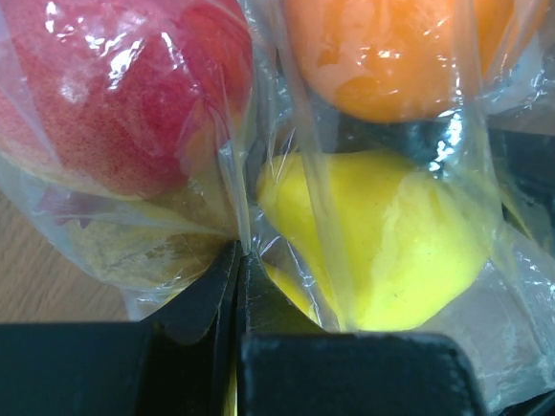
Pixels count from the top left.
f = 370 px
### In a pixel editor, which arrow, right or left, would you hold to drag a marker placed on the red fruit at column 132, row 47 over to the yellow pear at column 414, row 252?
Right.

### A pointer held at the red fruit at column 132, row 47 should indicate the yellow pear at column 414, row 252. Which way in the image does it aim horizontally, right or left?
Right.

